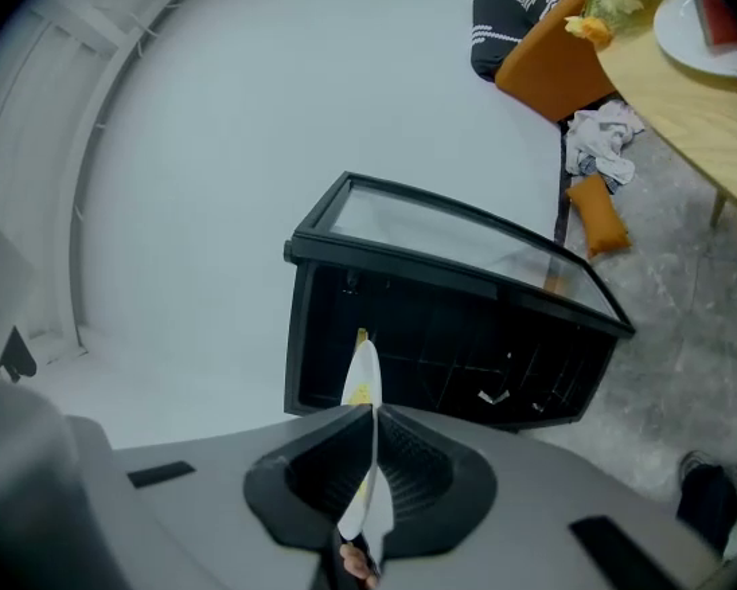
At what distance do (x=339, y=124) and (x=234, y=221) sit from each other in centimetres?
50.9

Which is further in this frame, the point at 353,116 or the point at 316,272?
the point at 353,116

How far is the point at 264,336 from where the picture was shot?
72.5 centimetres

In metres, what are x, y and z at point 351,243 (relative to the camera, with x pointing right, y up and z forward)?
(-0.026, 0.078, 0.306)

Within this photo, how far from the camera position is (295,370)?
0.40 metres

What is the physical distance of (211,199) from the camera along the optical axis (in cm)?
63.3

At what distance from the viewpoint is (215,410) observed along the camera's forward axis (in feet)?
2.47

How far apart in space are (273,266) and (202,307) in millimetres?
366

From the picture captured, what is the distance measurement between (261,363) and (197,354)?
0.33m

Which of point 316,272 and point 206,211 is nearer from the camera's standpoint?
point 316,272

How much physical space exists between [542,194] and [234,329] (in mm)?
1405

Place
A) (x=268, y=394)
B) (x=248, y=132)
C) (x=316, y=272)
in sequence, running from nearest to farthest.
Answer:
1. (x=316, y=272)
2. (x=248, y=132)
3. (x=268, y=394)

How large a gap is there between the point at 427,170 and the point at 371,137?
225mm

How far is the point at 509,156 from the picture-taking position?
2.110 ft

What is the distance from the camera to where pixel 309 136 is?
61.2 centimetres

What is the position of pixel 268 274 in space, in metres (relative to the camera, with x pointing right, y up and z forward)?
(-0.358, 0.074, 0.690)

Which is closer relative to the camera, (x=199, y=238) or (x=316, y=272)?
(x=316, y=272)

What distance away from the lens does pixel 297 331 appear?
0.39 meters

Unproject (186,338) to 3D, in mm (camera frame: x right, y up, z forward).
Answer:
(-801, -179, 717)

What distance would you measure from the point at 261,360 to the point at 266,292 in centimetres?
28.0

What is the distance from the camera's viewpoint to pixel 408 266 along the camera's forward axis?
12.62 inches

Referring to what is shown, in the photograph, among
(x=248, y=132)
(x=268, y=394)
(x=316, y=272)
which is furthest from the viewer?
(x=268, y=394)

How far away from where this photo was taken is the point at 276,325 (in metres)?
0.72
